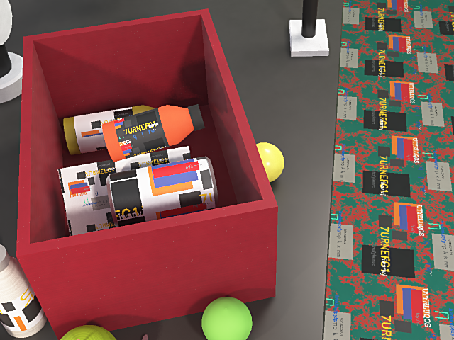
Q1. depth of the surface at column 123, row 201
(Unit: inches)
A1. 26.9 inches

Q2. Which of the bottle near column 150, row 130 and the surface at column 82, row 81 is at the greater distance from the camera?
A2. the surface at column 82, row 81

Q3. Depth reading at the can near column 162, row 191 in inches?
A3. 27.1 inches

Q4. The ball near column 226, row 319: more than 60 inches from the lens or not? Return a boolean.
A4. false

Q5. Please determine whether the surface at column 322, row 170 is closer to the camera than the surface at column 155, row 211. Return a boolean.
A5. false

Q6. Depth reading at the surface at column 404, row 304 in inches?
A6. 65.2 inches

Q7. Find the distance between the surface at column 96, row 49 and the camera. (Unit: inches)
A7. 34.3 inches

